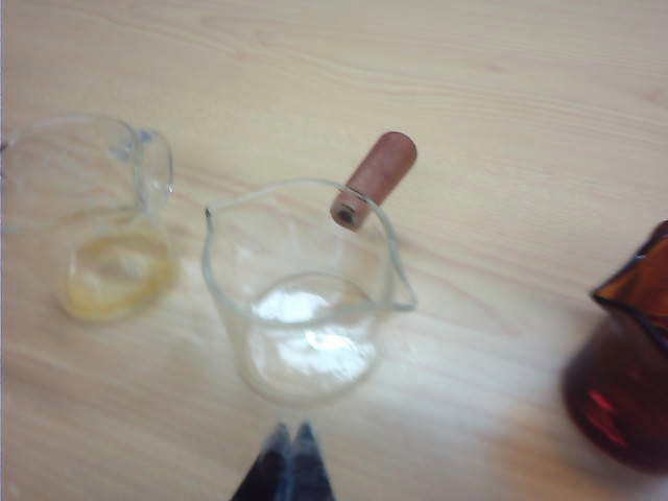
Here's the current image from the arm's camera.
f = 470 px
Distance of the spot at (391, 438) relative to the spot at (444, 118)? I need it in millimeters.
about 185 mm
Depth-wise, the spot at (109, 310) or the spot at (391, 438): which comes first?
the spot at (391, 438)
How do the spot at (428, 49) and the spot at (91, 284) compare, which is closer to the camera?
the spot at (91, 284)
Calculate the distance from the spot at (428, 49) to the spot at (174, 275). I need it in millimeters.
about 230 mm
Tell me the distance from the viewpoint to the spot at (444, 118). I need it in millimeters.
about 275 mm
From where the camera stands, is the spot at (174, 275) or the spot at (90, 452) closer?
the spot at (90, 452)
